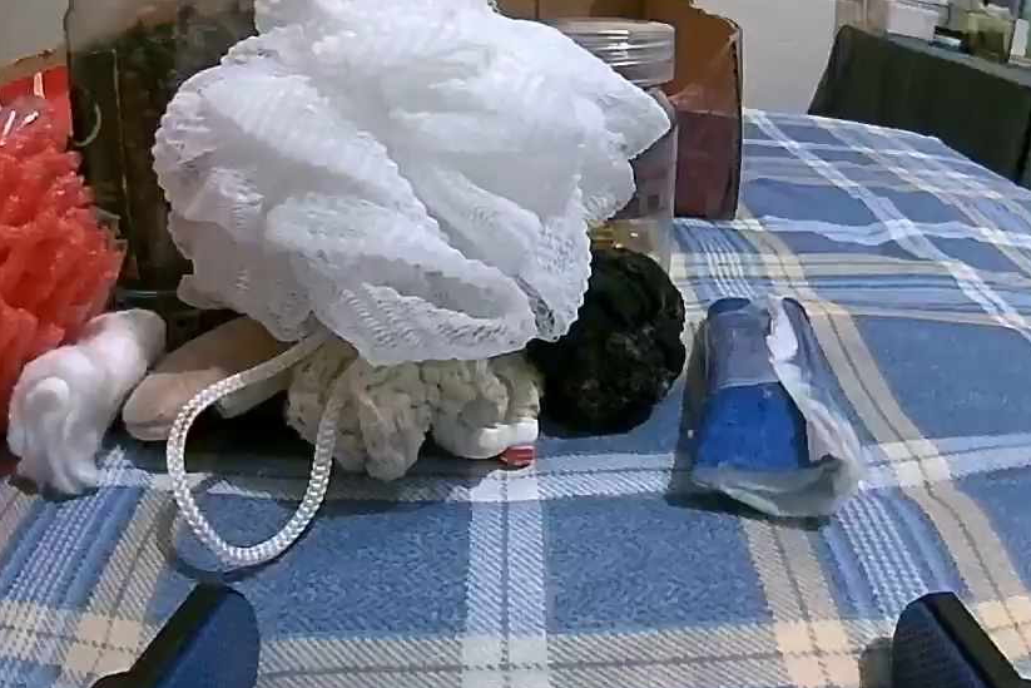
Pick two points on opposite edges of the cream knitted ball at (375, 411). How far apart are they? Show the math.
Actual span ≈ 4.8 cm
Opposite edges: (284, 405), (536, 422)
Span in pixels = sqrt((536 - 284)^2 + (422 - 405)^2) = 253 px
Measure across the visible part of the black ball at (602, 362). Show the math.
Actual span ≈ 4.1 cm
Opposite edges: (560, 426), (664, 270)
Span in pixels = sqrt((664 - 560)^2 + (426 - 270)^2) = 187 px
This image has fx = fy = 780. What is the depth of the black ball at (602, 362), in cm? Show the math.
Distance = focal length * actual span / span in pixels = 780 * 4.1 / 187 = 17.1 cm
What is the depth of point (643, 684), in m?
0.105
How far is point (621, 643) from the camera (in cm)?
11.2
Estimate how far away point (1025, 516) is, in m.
0.134
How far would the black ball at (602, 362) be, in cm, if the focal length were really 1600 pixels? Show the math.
Distance = focal length * actual span / span in pixels = 1600 * 4.1 / 187 = 35.1 cm
